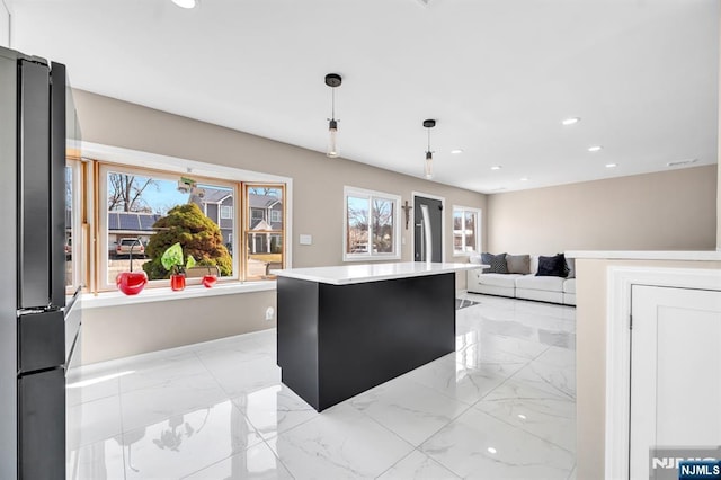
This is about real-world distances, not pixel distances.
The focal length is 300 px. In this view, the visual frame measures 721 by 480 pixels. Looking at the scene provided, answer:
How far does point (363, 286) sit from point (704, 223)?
20.3 feet

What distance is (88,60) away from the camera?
6.86 ft

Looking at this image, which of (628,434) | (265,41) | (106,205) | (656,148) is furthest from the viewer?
(656,148)

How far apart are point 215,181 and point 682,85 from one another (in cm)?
440

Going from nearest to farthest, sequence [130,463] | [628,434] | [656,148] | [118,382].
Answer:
1. [628,434]
2. [130,463]
3. [118,382]
4. [656,148]

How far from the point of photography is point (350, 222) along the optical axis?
471 centimetres

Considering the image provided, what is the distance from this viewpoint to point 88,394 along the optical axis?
7.10 ft

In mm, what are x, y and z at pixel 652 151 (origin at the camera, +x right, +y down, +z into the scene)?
(4038, -1221, 4125)

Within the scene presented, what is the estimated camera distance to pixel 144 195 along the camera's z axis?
3.03 m

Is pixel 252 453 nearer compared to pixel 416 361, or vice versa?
pixel 252 453

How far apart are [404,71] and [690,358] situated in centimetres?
219

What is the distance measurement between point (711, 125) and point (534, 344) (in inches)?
118

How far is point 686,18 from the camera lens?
5.53ft

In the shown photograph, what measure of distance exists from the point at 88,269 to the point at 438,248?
5383 mm

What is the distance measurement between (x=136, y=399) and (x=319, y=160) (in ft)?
10.4

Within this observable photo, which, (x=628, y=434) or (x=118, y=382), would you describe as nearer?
(x=628, y=434)

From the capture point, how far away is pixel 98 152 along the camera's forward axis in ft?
8.32

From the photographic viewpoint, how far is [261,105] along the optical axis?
277 centimetres

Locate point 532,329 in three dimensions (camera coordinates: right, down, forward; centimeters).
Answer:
(221, 115, 385)

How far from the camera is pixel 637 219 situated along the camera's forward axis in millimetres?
5441

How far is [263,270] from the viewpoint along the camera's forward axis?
12.3 ft

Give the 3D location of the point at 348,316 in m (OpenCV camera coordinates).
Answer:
(-0.08, 0.54, 2.12)

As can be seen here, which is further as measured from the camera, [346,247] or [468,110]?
[346,247]
